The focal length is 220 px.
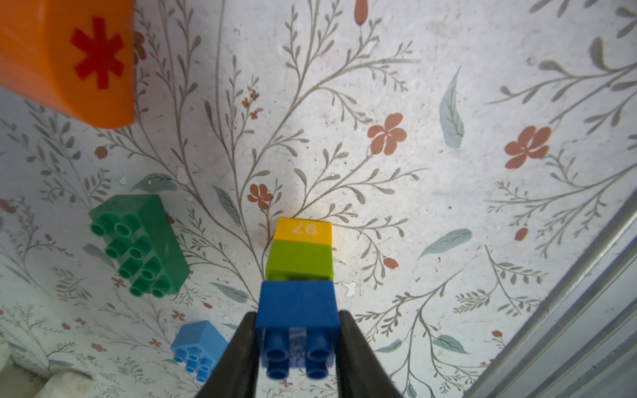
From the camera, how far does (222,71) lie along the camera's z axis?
97mm

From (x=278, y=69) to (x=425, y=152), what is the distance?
75 millimetres

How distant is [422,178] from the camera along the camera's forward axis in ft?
0.36

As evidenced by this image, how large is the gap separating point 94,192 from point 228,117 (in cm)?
10.5

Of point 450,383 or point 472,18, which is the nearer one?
point 472,18

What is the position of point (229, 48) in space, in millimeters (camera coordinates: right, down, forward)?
(-30, -58, 92)

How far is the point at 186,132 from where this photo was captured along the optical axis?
112 millimetres

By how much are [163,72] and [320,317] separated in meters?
0.12

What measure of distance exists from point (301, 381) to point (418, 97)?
0.26 m

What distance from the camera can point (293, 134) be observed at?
0.349 ft

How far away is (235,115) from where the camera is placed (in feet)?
0.34

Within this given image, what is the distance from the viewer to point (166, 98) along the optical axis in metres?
0.10

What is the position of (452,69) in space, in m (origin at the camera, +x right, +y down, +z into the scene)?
(0.058, -0.047, 0.087)

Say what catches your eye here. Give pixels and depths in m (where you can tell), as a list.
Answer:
- counter (448, 207): 0.115 m
- lime brick (299, 260)
- dark-blue brick (298, 303): 0.084 m
- light-blue brick (198, 345): 0.183 m
- green brick (140, 244): 0.128 m
- orange dome (65, 58): 0.077 m

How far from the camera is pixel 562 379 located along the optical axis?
17.6 centimetres

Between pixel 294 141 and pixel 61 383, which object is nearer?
pixel 294 141

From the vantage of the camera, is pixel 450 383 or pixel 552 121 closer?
pixel 552 121

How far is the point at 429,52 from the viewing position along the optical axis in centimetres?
8.5
